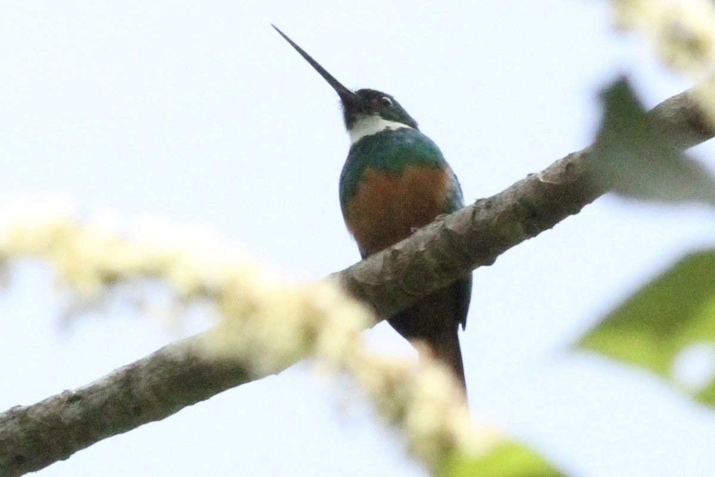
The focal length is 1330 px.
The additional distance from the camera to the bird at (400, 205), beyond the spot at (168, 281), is 346 millimeters.
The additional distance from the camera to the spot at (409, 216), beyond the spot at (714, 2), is 354 millimeters.
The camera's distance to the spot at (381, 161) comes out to 672 millimeters.
